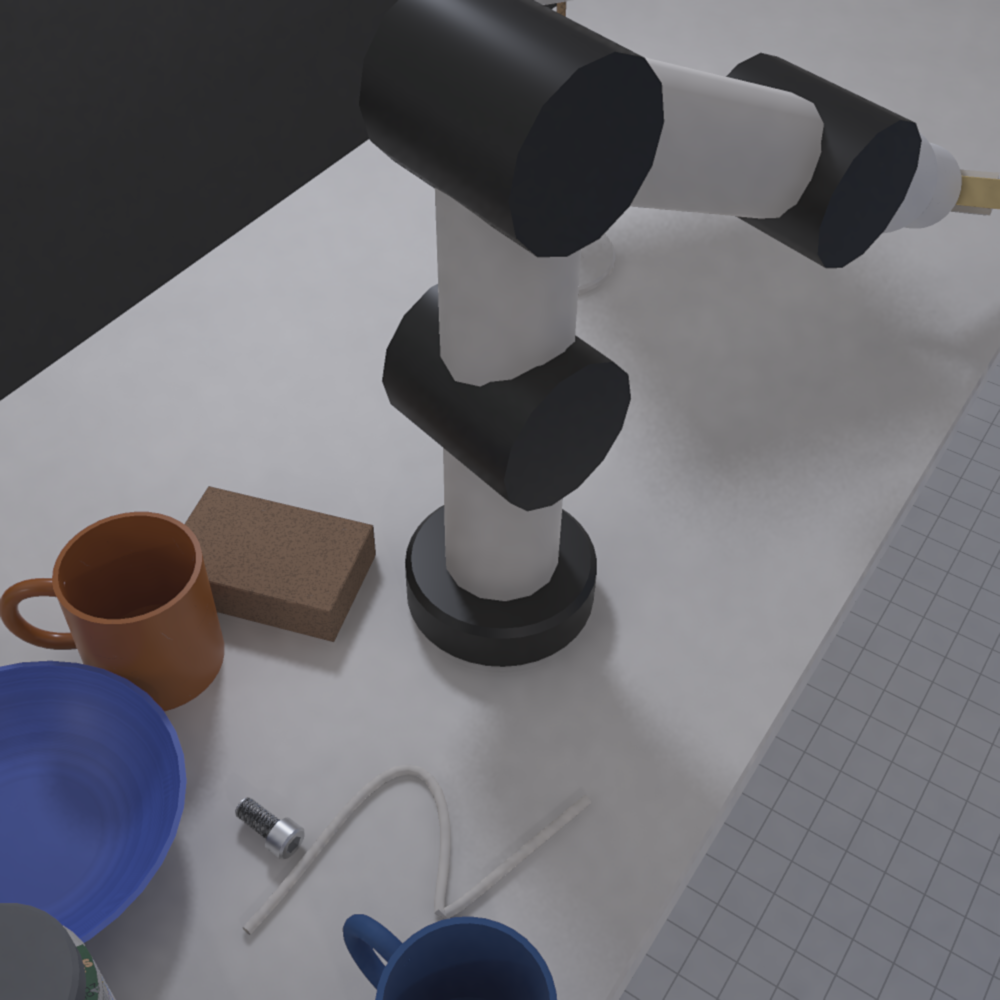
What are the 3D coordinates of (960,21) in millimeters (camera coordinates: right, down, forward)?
(472, -491, 1261)

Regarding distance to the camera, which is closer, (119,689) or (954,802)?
(119,689)

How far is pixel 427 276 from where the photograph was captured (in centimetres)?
95.5

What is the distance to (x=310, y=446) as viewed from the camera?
2.710 ft

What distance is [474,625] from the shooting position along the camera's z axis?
2.241 ft

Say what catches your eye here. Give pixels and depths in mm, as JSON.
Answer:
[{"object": "mug", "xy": [449, 961], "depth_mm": 542}]

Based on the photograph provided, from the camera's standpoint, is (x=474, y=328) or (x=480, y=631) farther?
(x=480, y=631)

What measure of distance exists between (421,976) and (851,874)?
4.016 ft

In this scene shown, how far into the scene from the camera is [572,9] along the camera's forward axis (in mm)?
1265

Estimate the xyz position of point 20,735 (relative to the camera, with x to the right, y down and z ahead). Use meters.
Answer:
(-0.256, 0.126, 0.656)

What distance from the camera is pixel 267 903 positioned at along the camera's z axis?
1.976ft

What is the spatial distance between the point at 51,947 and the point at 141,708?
0.617 ft

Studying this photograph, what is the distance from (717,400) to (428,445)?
0.678 ft

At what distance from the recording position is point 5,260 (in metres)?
1.022

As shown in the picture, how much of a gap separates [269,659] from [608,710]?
196mm

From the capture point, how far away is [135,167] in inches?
43.38

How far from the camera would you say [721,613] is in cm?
73.6

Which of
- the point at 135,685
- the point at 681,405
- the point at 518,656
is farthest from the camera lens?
the point at 681,405
